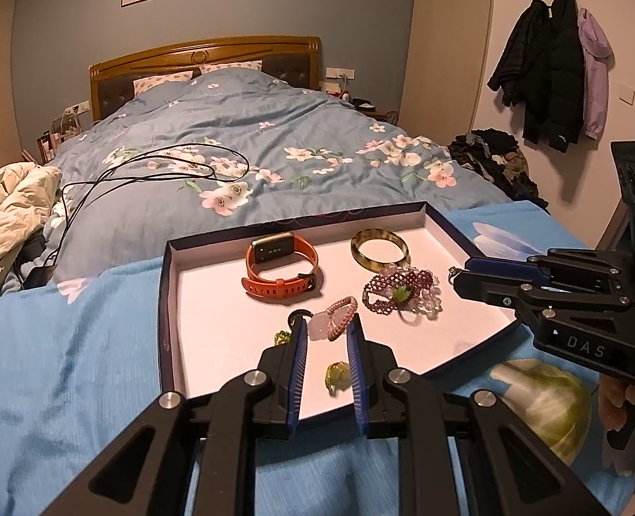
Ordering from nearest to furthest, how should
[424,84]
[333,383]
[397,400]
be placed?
[397,400]
[333,383]
[424,84]

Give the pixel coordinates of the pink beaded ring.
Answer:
(341, 316)

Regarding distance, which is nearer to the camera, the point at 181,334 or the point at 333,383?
the point at 333,383

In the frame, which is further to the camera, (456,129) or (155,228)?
(456,129)

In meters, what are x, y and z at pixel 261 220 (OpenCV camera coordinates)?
(-0.100, -0.066, 0.498)

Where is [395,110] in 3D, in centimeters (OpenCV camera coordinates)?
(74.4, -142.2, 238.7)

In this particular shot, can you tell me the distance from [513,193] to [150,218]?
1607 millimetres

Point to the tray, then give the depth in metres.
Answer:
(214, 321), 0.217 metres

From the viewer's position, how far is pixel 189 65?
1.53 m

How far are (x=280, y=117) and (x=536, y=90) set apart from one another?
130.9cm

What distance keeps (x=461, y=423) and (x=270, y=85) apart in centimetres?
193.9

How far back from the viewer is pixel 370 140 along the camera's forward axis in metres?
0.90

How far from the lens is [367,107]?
6.671ft

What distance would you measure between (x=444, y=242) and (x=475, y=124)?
1.86 m

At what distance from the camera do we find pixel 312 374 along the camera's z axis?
0.623ft

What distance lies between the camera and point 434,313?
23.7 centimetres

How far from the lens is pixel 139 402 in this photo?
154 millimetres

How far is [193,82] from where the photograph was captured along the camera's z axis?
1.46 meters

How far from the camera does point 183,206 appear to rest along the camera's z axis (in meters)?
0.45
